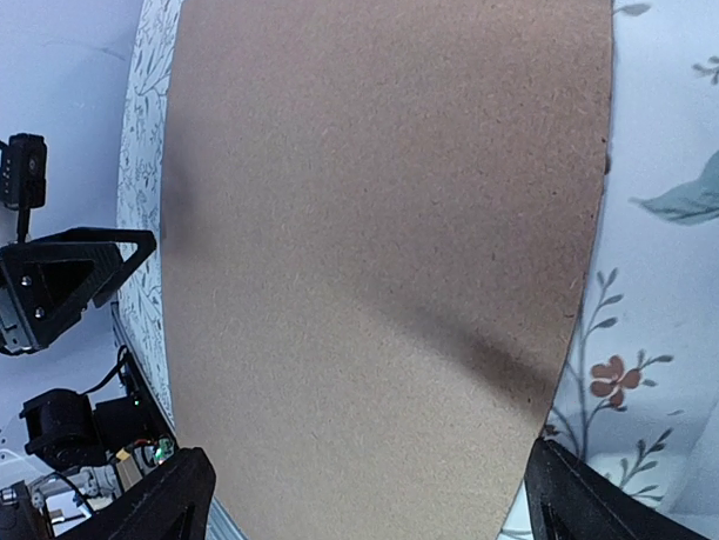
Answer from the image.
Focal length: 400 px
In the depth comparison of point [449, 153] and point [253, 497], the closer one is point [449, 153].
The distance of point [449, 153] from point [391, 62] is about 38 millimetres.
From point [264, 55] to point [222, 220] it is 92 millimetres.
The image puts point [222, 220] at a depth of 213 millimetres.
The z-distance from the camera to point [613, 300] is 79 millimetres.
